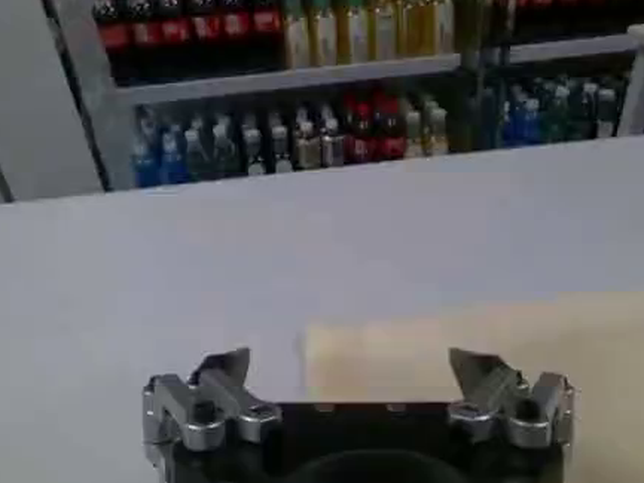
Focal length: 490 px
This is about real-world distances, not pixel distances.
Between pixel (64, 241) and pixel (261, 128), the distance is 0.966 metres.
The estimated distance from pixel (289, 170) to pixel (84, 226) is 0.876 metres.
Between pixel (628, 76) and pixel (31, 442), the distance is 1.634 metres.
